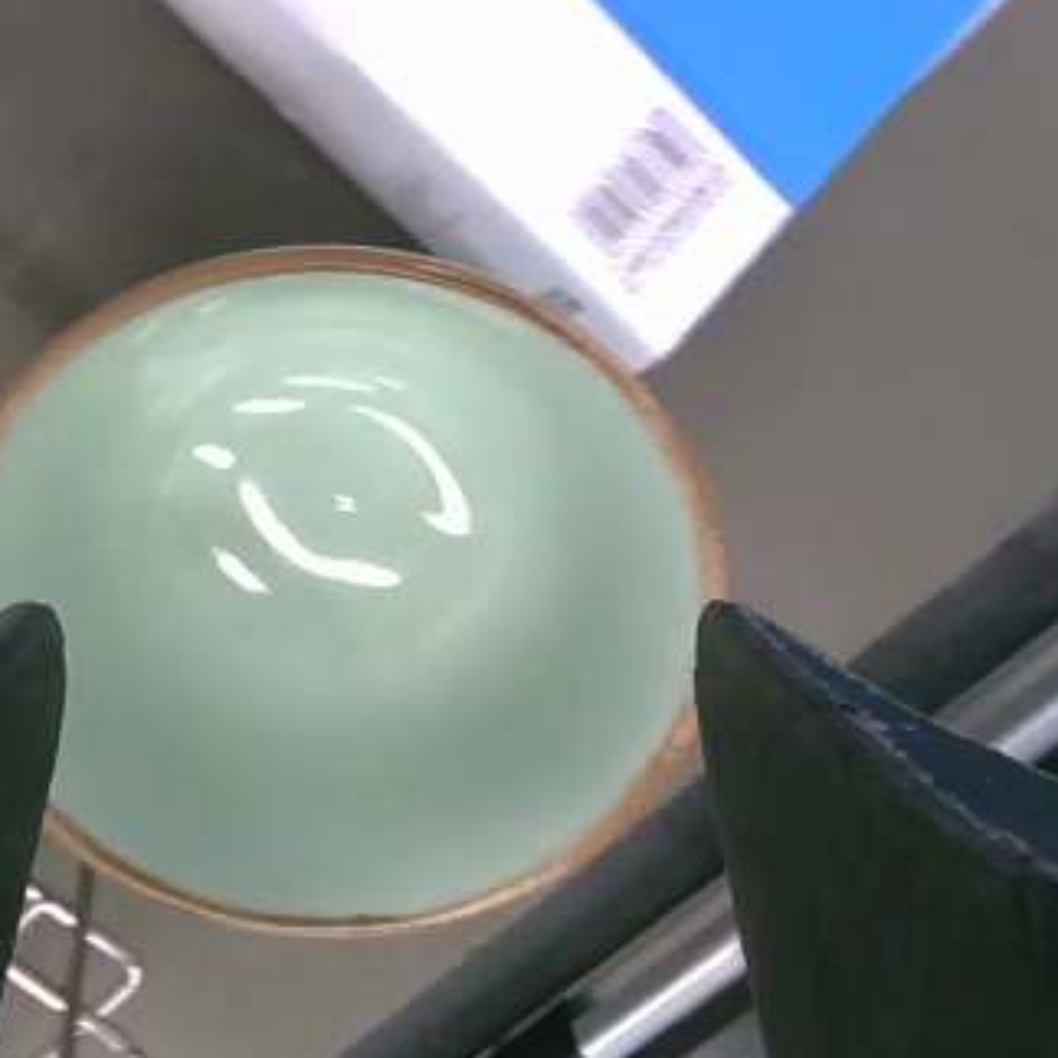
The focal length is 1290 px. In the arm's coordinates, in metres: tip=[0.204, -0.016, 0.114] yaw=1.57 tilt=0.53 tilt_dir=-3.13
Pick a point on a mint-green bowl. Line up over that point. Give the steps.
Mint-green bowl: at (332, 584)
Spot straight below the gripper: (385, 408)
Gap right in the picture ≈ -0.010 m
Gap up in the picture ≈ -0.035 m
Picture right, in the arm's axes = (cos(yaw), sin(yaw)) = (cos(1.57), sin(1.57)) = (0.001, 1.000)
Picture up, in the arm's axes = (-sin(yaw), cos(yaw)) = (-1.000, 0.001)
Move = gap right × picture right + gap up × picture up = -0.010 × (0.001, 1.000) + (-0.035) × (-1.000, 0.001) = (0.035, -0.010) m
New position = tip + move = (0.204, -0.016) + (0.035, -0.010) = (0.239, -0.026) m
Length of the move = √(0.035² + (-0.010)²) = 0.036 m
Lined up before moving (within 0.02 m)? 0.036 ≥ 0.02, so no
